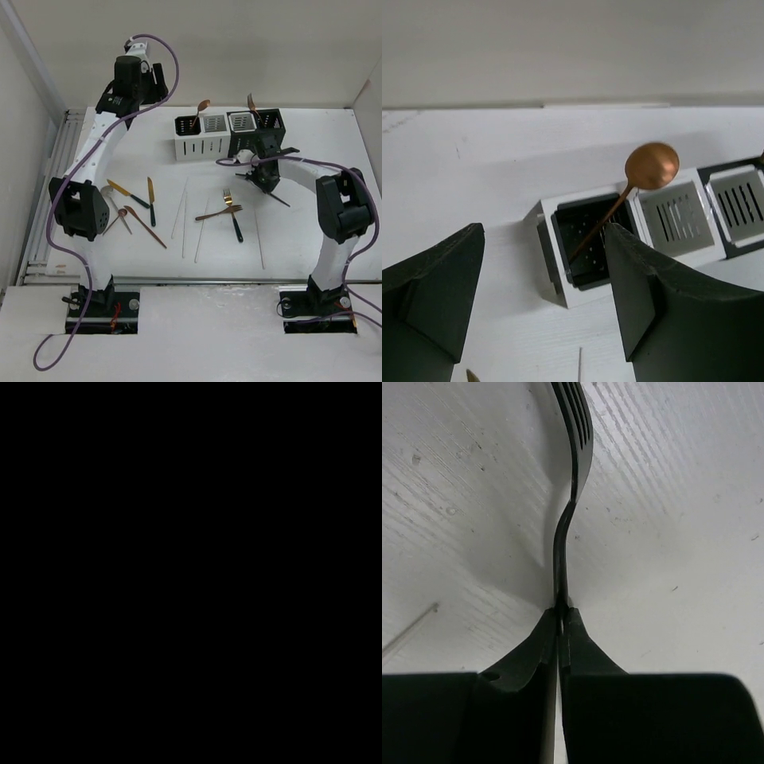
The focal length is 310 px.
What about the copper spoon at (651, 165), within 4 inches of the jaw tips? Answer yes or no.
No.
